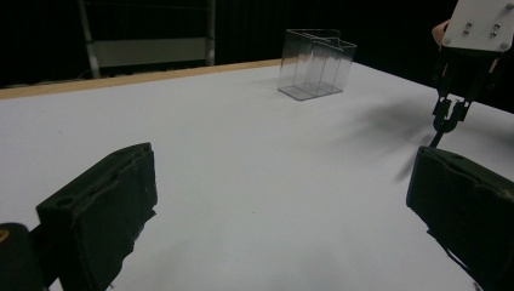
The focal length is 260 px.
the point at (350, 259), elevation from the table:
0.0 cm
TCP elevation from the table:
10.0 cm
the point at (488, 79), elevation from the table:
10.0 cm
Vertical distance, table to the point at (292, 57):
6.4 cm
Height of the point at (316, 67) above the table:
5.6 cm
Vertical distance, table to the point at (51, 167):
0.0 cm
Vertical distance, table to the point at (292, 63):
5.4 cm
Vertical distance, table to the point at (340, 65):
5.5 cm
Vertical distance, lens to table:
16.5 cm
